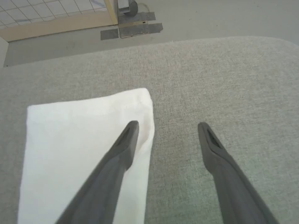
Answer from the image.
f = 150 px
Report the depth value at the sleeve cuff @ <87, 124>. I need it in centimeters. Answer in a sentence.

The camera is separated from the sleeve cuff @ <87, 124> by 14.0 centimeters.

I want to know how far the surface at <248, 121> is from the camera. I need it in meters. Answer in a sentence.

The range from the camera to the surface at <248, 121> is 0.128 meters.

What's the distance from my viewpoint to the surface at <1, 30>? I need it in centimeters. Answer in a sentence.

From the viewpoint of this photo, the surface at <1, 30> is 59.5 centimeters away.

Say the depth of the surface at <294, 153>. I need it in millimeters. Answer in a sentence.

The estimated depth of the surface at <294, 153> from the camera is 116 millimeters.

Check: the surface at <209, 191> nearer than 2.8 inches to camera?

No.

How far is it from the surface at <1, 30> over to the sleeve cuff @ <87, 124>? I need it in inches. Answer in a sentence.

The estimated distance from the sleeve cuff @ <87, 124> to the surface at <1, 30> is 29.7 inches.

